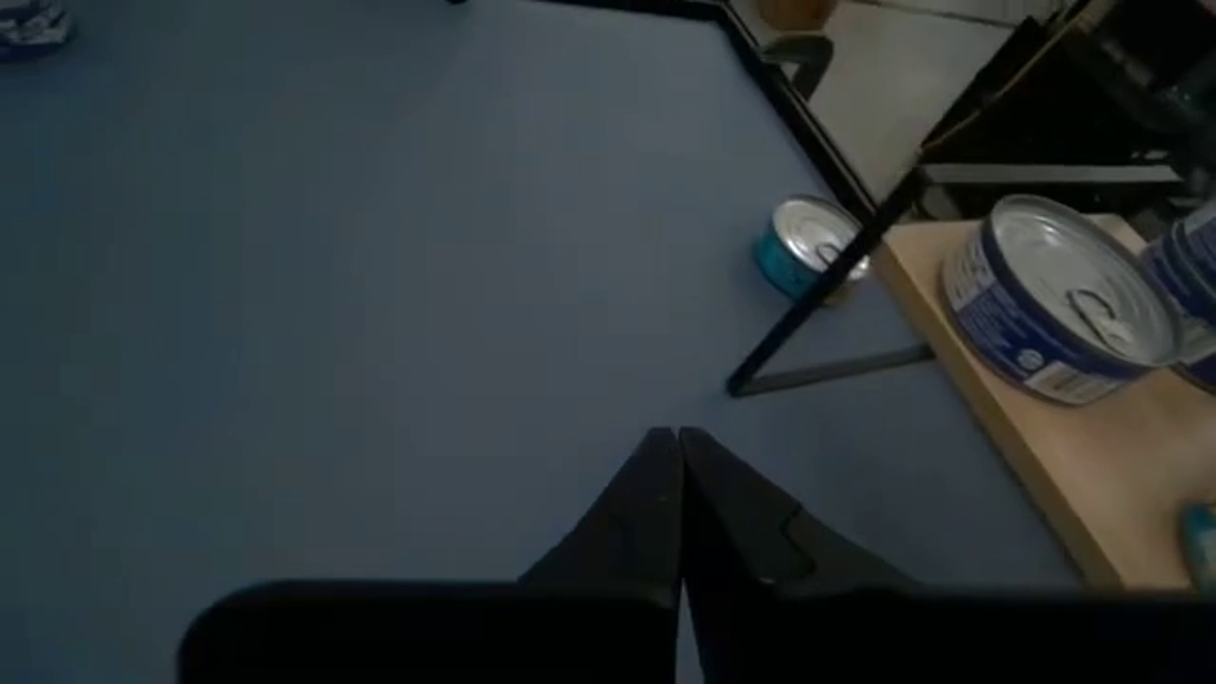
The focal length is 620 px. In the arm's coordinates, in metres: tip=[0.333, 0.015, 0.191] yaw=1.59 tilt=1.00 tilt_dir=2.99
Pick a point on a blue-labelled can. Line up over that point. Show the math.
Blue-labelled can: pixel (1061, 312)
Going straight down, the gripper lands at: (515, 651)
Gap right in the image ≈ 0.166 m
Gap up in the image ≈ 0.091 m
Image right, in the arm's axes = (cos(yaw), sin(yaw)) = (cos(1.59), sin(1.59)) = (-0.019, 1.000)
Image up, in the arm's axes = (-sin(yaw), cos(yaw)) = (-1.000, -0.019)
Move = gap right * image right + gap up * image up = 0.166 * (-0.019, 1.000) + 0.091 * (-1.000, -0.019) = (-0.094, 0.164) m
New position = tip + move = (0.333, 0.015) + (-0.094, 0.164) = (0.239, 0.179) m
Length of the move = sqrt((-0.094)^2 + 0.164^2) = 0.189 m
Lined up to begin with (within 0.02 m)? 0.189 >= 0.02, so no
